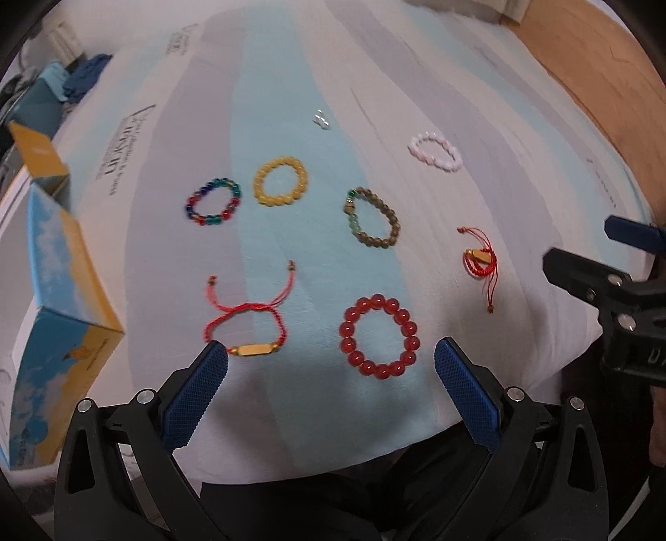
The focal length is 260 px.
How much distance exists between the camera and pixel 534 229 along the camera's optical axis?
0.27 metres

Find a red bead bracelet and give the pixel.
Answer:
(378,336)

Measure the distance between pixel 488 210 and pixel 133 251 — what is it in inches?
16.88

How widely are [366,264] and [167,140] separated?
354 mm

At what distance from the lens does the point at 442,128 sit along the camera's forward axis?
318mm

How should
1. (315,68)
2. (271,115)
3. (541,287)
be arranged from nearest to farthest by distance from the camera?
1. (541,287)
2. (271,115)
3. (315,68)

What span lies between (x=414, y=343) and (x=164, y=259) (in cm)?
26.4

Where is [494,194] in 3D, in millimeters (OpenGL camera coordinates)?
(219, 105, -279)

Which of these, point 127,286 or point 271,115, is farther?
point 271,115

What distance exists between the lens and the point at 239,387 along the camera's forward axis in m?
0.20

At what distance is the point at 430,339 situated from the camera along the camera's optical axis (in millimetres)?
220

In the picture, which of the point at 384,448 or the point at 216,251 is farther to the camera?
the point at 216,251

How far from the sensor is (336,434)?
0.19 meters

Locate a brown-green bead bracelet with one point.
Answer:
[372,217]

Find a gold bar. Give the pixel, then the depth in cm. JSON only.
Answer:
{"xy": [255, 350], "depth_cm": 20.4}

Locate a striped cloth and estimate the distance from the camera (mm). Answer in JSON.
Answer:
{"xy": [291, 103], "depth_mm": 325}

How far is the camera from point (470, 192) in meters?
0.28

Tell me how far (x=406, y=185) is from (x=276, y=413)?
0.880 ft

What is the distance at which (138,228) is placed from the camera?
242 millimetres

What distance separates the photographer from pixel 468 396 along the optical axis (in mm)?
74

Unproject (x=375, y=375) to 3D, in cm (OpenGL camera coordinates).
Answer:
(4.0, -8.9, -20.9)
